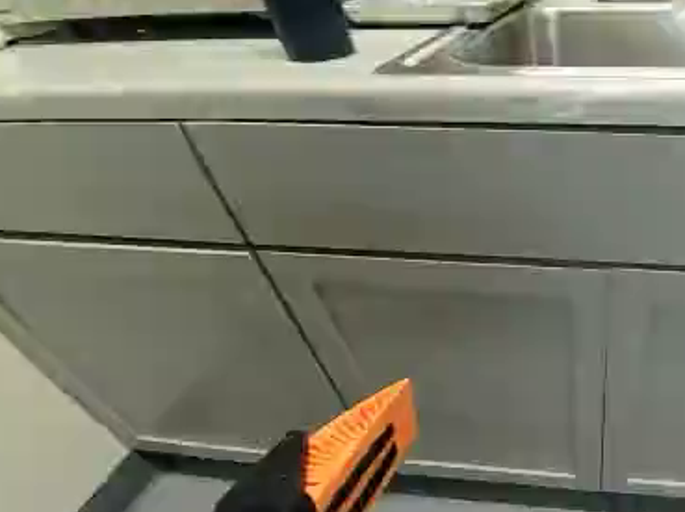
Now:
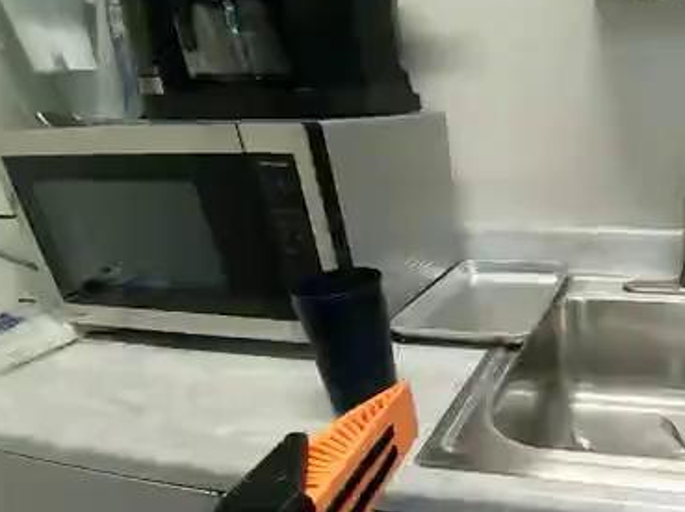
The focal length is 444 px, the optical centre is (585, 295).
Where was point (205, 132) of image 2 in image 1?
out of view
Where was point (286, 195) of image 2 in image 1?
out of view
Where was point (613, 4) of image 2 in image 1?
out of view
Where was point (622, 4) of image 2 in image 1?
out of view
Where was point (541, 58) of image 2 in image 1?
out of view
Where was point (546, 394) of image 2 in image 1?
hidden
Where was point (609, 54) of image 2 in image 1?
out of view
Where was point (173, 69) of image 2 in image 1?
out of view
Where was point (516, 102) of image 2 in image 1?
out of view
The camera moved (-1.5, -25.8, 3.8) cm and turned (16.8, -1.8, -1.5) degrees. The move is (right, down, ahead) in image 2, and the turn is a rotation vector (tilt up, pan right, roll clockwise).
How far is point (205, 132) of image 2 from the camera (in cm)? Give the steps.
Same point in image 1: out of view, so can't triangulate
Depth ≈ 49.9 cm
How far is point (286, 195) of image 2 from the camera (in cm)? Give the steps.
Same point in image 1: out of view, so can't triangulate
Depth ≈ 52.0 cm
